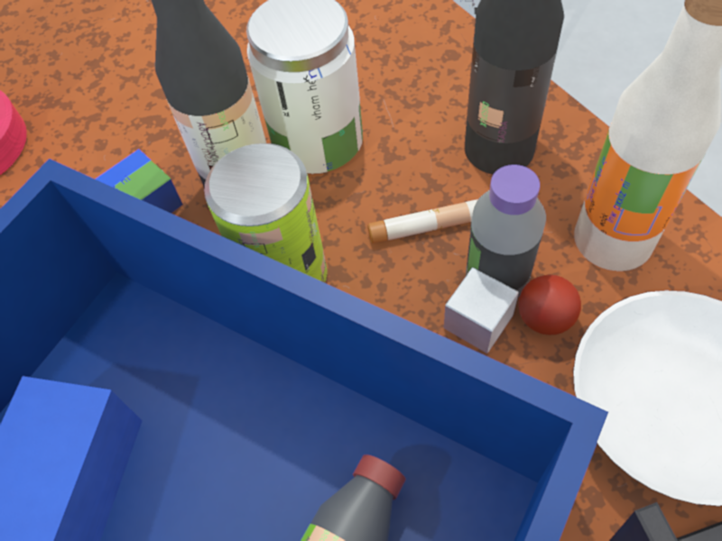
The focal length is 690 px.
Of the ball at (550, 305) and the marker at (421, 222), the lower depth value goes to the ball.
The distance between the lens and the can at (267, 206) is 425 millimeters.
The range from the camera to the block at (479, 309) is 474 millimeters.
Of the point at (216, 264) and the point at (284, 392), the one with the larger depth is the point at (284, 392).
The point at (92, 354) is at a depth of 515 millimeters.
In this image, the depth of the point at (587, 492) is roughly 442 millimeters.
In this image, the depth of the point at (511, 352) is roughly 496 millimeters.
The z-distance from the camera to the point at (62, 252) is 488 millimeters.
